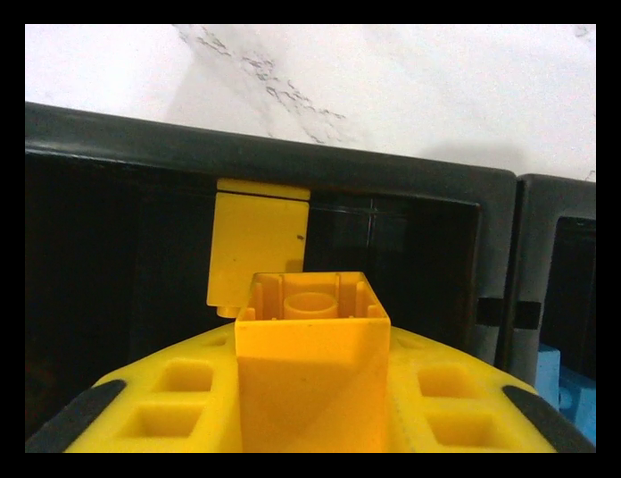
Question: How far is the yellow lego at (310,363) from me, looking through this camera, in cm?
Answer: 7

